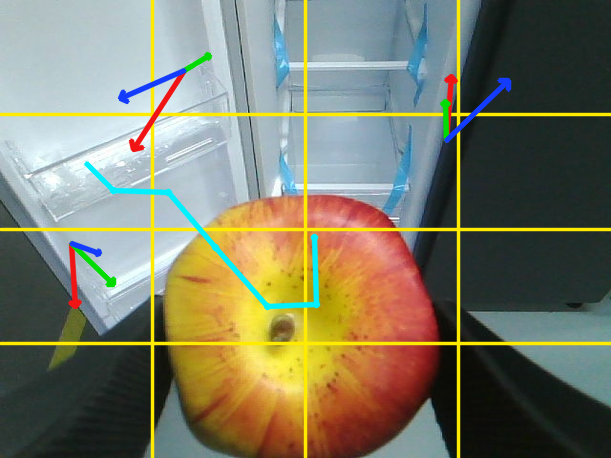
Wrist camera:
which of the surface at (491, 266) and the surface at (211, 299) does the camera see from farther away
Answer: The surface at (491, 266)
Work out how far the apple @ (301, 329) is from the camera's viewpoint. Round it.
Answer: About 10 centimetres
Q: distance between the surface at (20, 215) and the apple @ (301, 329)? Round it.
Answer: About 66 centimetres
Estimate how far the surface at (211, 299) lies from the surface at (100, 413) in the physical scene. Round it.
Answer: About 3 centimetres
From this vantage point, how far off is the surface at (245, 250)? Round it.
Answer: About 11 centimetres
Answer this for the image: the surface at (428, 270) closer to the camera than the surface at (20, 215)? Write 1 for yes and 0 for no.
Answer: 0
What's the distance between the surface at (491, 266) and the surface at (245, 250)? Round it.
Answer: About 110 centimetres
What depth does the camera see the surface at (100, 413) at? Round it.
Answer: About 8 centimetres
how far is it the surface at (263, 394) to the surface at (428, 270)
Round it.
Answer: About 107 centimetres
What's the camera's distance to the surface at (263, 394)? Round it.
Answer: About 10 centimetres
